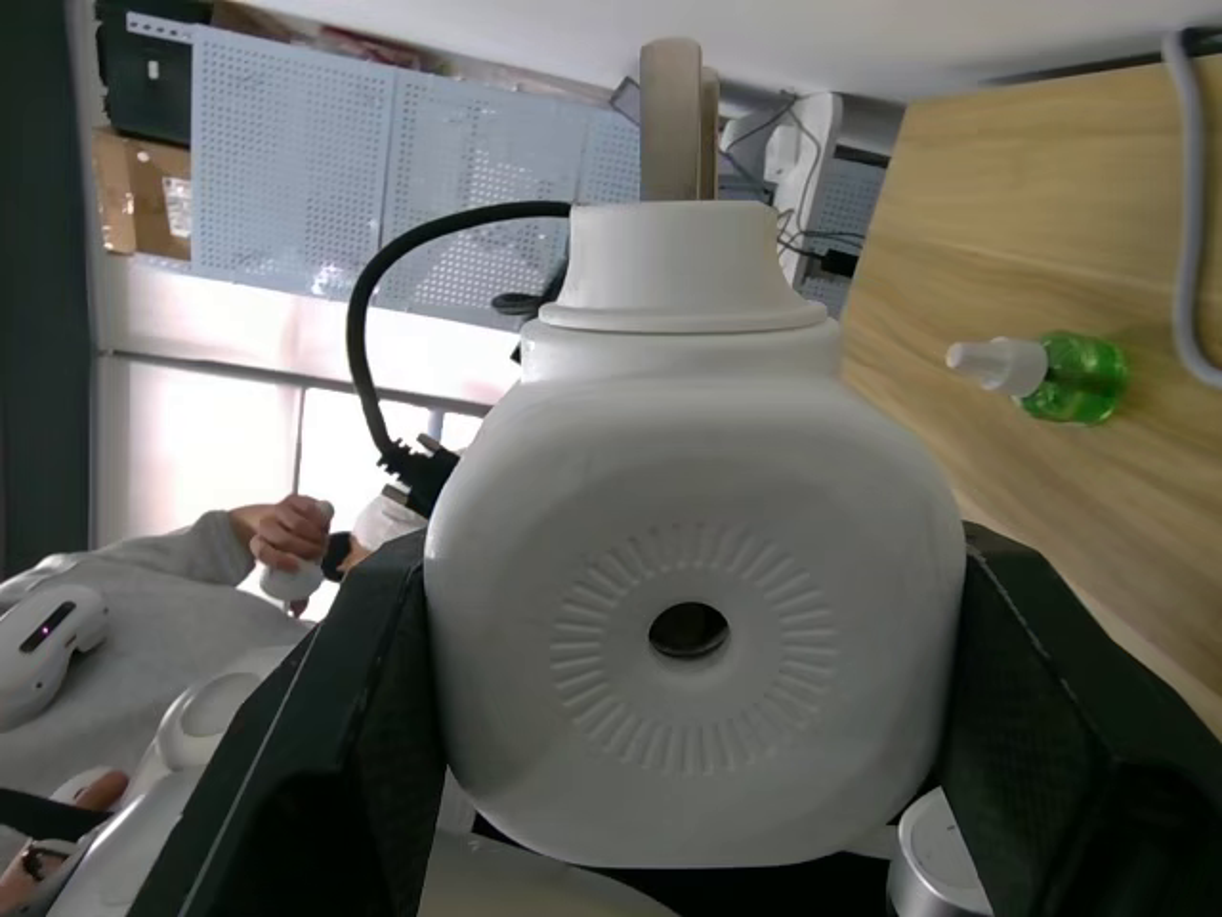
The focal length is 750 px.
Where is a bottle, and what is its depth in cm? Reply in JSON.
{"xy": [1066, 377], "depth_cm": 37.2}
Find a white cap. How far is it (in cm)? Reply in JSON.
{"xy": [1007, 363], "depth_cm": 36.9}
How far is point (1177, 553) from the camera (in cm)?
35.2
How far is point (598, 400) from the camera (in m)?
0.072
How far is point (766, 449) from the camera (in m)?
0.070
